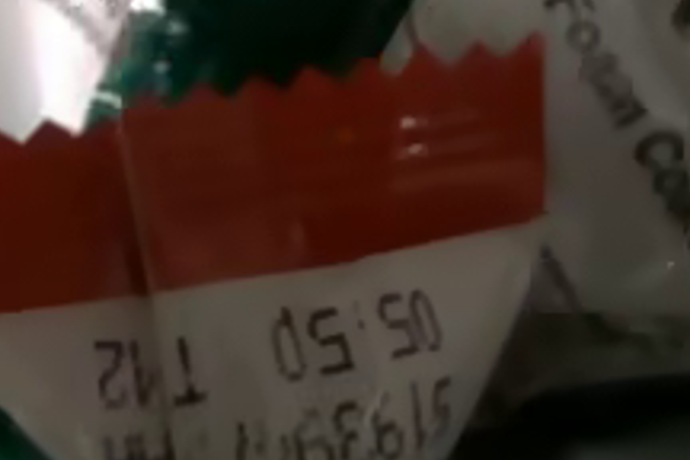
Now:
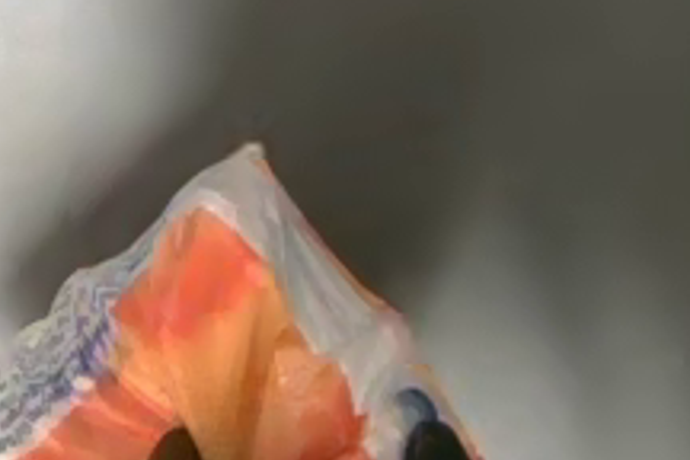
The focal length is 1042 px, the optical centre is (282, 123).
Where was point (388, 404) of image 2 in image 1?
moved
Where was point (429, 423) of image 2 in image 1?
on the gripper
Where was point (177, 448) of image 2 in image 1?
on the gripper
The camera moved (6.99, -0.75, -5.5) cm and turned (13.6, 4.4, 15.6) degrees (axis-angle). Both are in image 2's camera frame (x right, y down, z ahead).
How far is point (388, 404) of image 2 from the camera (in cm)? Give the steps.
In image 1: it moved, so can't triangulate
Estimated depth ≈ 9.0 cm
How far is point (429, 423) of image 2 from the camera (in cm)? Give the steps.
In image 1: it moves with the camera, so can't triangulate
Estimated depth ≈ 8.8 cm
